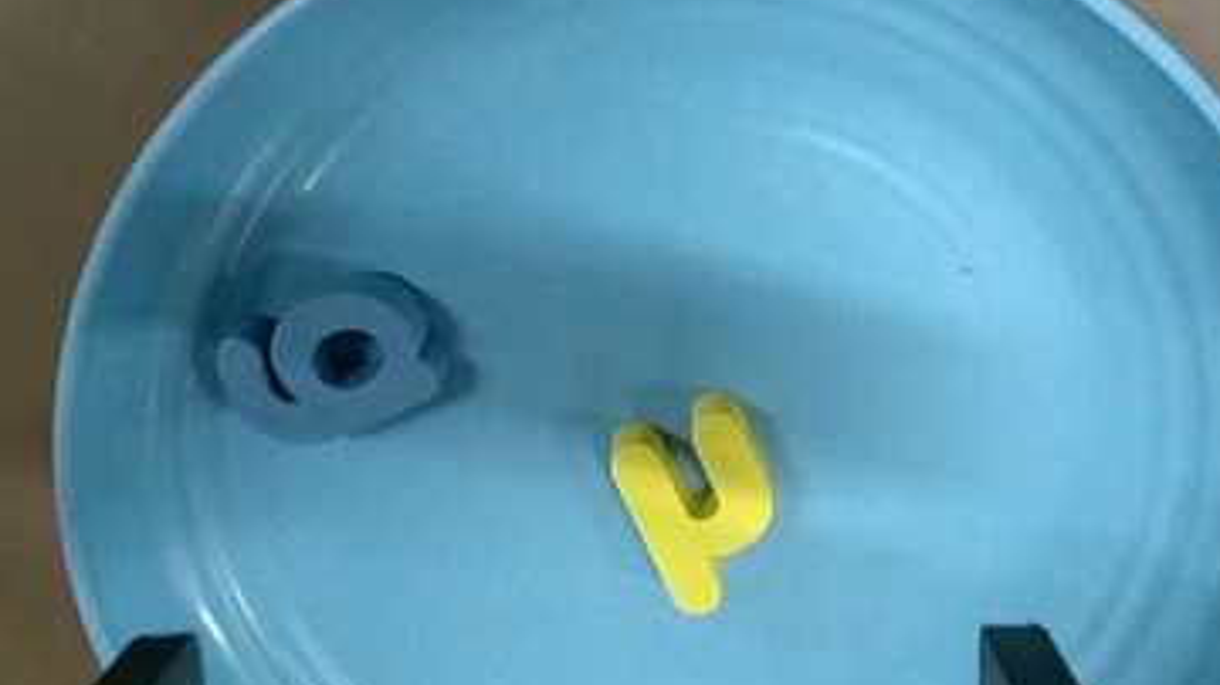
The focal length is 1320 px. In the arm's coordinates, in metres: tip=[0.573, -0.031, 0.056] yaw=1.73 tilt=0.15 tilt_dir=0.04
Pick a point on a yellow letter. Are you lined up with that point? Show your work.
Yellow letter: pixel (696, 503)
Going straight down, the gripper lands at: (617, 453)
Error right in the picture ≈ 0.014 m
Error up in the picture ≈ -0.010 m
Picture right, in the arm's axes = (cos(yaw), sin(yaw)) = (cos(1.73), sin(1.73)) = (-0.159, 0.987)
Picture up, in the arm's axes = (-sin(yaw), cos(yaw)) = (-0.987, -0.159)
Move = error right × picture right + error up × picture up = 0.014 × (-0.159, 0.987) + (-0.010) × (-0.987, -0.159) = (0.008, 0.015) m
Goal = tip + move = (0.573, -0.031) + (0.008, 0.015) = (0.581, -0.016) m
Length of the move = √(0.008² + 0.015²) = 0.017 m
Lined up (within 0.02 m)? 0.017 < 0.02, so yes
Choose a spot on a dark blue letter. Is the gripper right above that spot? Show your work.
Dark blue letter: pixel (333, 357)
Going straight down, the gripper lands at: (617, 453)
Error right in the picture ≈ -0.045 m
Error up in the picture ≈ 0.016 m
Picture right, in the arm's axes = (cos(yaw), sin(yaw)) = (cos(1.73), sin(1.73)) = (-0.159, 0.987)
Picture up, in the arm's axes = (-sin(yaw), cos(yaw)) = (-0.987, -0.159)
Move = error right × picture right + error up × picture up = -0.045 × (-0.159, 0.987) + 0.016 × (-0.987, -0.159) = (-0.009, -0.047) m
Goal = tip + move = (0.573, -0.031) + (-0.009, -0.047) = (0.564, -0.078) m
Length of the move = √((-0.009)² + (-0.047)²) = 0.048 m
Lined up (within 0.02 m)? 0.048 ≥ 0.02, so no
